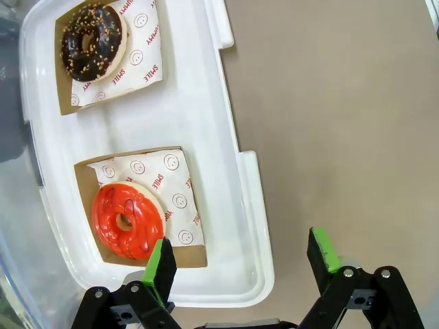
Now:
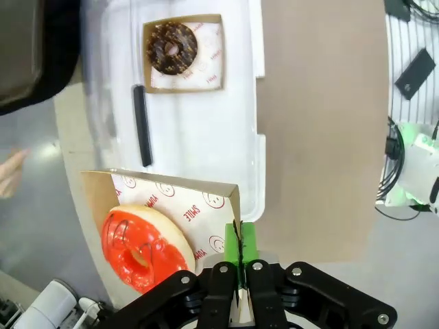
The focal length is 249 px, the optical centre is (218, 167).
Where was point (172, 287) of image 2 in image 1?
on the gripper
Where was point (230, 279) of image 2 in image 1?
on the gripper
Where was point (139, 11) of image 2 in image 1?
[55, 9]
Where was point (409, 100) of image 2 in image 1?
out of view
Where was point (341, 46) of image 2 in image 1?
out of view
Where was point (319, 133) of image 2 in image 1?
[353, 133]
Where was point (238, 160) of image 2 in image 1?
[217, 203]
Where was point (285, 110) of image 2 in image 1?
[285, 100]
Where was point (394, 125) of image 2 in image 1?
out of view
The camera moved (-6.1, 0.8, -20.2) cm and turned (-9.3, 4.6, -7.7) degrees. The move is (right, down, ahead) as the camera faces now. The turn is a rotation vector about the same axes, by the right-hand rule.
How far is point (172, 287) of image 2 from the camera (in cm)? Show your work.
In image 1: it moves with the camera, so can't triangulate
Depth ≈ 9.4 cm
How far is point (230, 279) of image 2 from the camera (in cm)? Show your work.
In image 1: it moves with the camera, so can't triangulate
Depth ≈ 9.7 cm
